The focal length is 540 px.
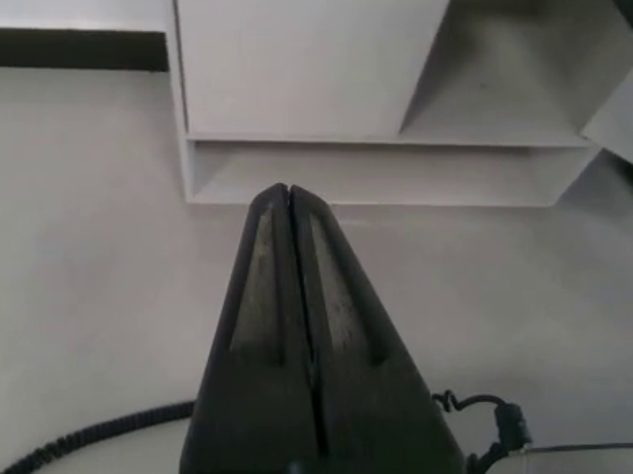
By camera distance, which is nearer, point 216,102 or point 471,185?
point 216,102

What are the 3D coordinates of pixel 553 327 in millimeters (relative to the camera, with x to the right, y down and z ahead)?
(209, 81, 507)

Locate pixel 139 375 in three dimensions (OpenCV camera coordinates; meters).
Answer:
(-0.142, 0.111, 0.414)

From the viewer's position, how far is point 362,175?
1.806ft

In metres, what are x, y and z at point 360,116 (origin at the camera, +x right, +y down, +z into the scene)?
(0.034, -0.098, 0.440)

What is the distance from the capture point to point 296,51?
0.38m

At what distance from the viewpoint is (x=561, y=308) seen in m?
0.52

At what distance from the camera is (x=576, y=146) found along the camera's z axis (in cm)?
52.0

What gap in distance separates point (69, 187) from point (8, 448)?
24.1cm

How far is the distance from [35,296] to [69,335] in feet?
0.16

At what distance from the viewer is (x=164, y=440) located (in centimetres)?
38.9

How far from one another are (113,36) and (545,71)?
1.438 ft

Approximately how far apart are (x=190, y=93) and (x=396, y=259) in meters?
0.24

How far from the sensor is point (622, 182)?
625mm

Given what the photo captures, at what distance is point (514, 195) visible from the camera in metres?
0.57

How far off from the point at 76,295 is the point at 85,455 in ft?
0.44

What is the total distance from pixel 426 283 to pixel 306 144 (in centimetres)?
18.4

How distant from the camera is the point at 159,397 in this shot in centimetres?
40.7

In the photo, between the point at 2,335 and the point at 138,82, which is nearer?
the point at 2,335

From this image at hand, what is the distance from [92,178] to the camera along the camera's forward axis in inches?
19.81
